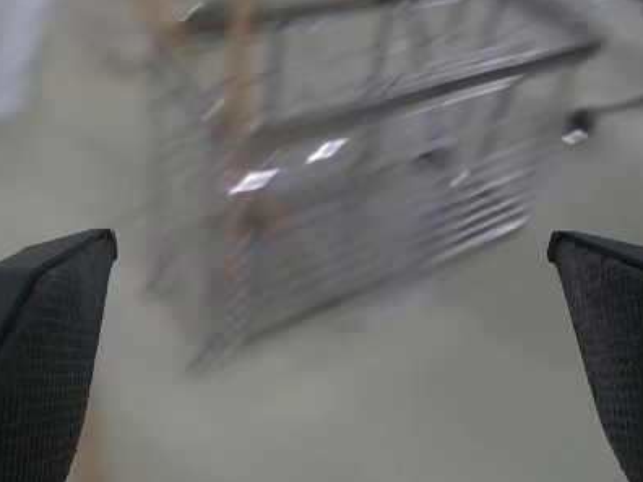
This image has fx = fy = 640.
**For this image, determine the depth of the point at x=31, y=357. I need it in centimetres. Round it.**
7 cm.

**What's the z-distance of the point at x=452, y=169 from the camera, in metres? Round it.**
0.33 m.

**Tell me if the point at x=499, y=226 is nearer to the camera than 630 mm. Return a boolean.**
True

